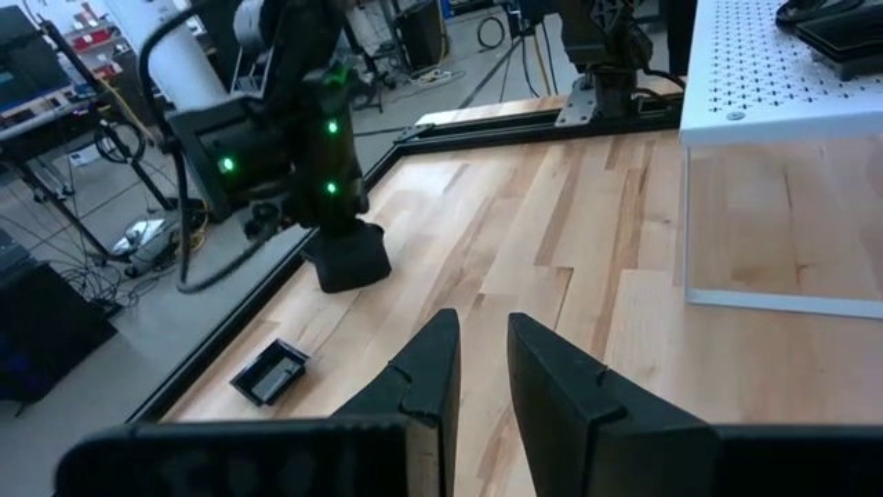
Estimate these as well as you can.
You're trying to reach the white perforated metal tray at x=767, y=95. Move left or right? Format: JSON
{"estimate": "right"}
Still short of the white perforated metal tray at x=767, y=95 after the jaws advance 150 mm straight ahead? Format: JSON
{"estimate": true}
